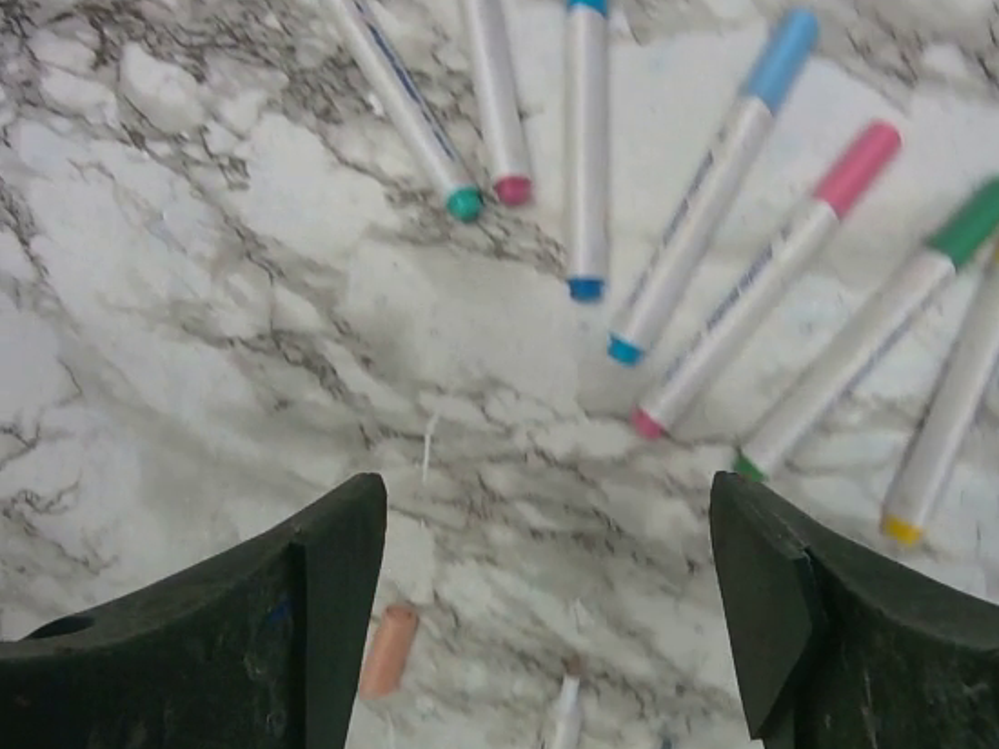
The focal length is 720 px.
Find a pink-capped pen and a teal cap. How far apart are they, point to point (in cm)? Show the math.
Pink-capped pen: pixel (814, 220), depth: about 22.2 cm
Teal cap: pixel (990, 204), depth: about 21.7 cm
Offset across the image: about 5.3 cm
Depth offset = 22.2 - 21.7 = 0.5 cm
Distance = sqrt(offset across the image^2 + depth offset^2) = sqrt(5.3^2 + 0.5^2) = 5.3 cm
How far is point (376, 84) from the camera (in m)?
0.24
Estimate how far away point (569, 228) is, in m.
0.24
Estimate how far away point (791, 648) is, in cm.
9.6
